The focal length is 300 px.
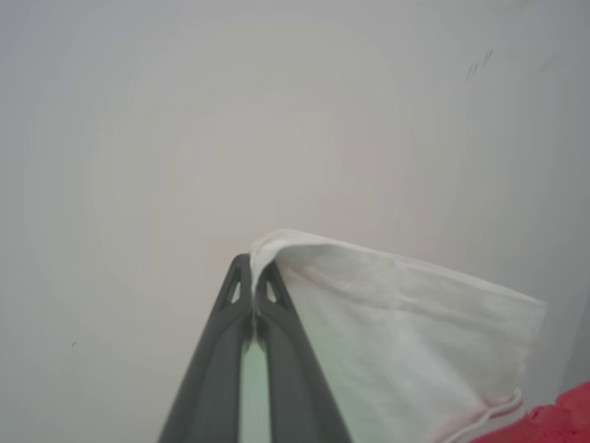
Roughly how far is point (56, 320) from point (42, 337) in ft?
0.104

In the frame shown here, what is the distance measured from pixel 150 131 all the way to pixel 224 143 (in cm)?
9.6

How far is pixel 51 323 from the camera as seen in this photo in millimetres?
361

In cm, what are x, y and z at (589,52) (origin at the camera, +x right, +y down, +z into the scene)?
(37.8, -21.6, 40.2)

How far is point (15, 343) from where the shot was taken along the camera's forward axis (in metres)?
0.352

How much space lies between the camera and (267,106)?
0.399 metres

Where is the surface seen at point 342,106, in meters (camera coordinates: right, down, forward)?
(0.064, -0.157, 0.415)

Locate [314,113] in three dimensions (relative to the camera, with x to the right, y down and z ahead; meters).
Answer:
(0.026, -0.147, 0.411)

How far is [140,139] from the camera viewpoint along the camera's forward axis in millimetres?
364

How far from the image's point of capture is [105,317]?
379mm

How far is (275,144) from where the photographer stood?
0.404 meters

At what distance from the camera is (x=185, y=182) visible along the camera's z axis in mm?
385

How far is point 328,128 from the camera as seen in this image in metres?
0.418

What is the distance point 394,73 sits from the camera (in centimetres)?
42.2
